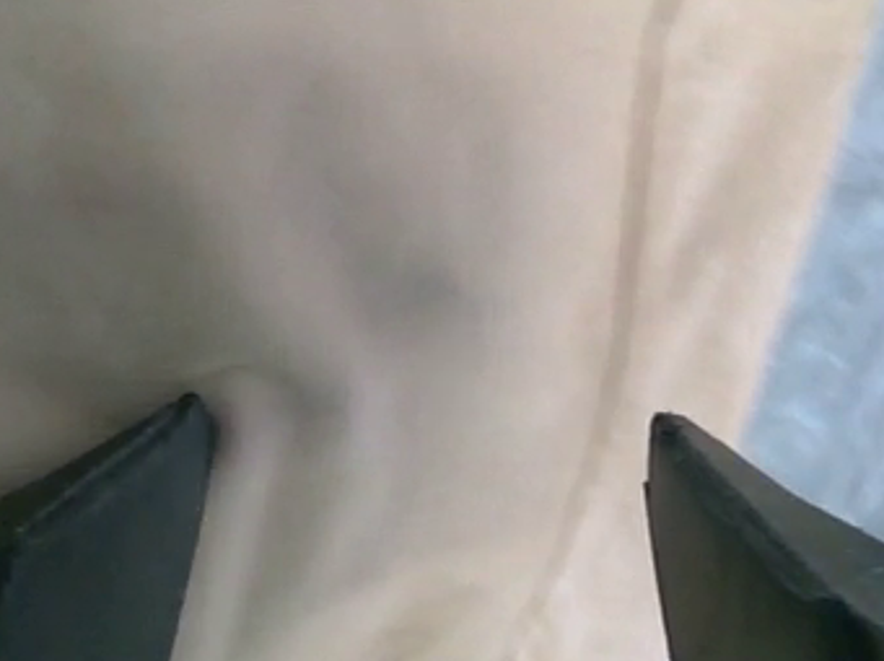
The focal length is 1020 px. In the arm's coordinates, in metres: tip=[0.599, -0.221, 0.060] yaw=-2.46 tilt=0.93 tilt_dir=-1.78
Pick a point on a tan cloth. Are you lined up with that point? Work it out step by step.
Tan cloth: at (58, 115)
Where the gripper would land, going straight down: (291, 366)
Error right in the picture ≈ -0.035 m
Error up in the picture ≈ 0.046 m
Picture right, in the arm's axes = (cos(yaw), sin(yaw)) = (cos(-2.46), sin(-2.46)) = (-0.777, -0.630)
Picture up, in the arm's axes = (-sin(yaw), cos(yaw)) = (0.630, -0.777)
Move = error right × picture right + error up × picture up = -0.035 × (-0.777, -0.630) + 0.046 × (0.630, -0.777) = (0.056, -0.014) m
Target = tip + move = (0.599, -0.221) + (0.056, -0.014) = (0.655, -0.235) m
Distance to move = √(0.056² + (-0.014)²) = 0.058 m
Lined up (within 0.02 m)? 0.058 ≥ 0.02, so no
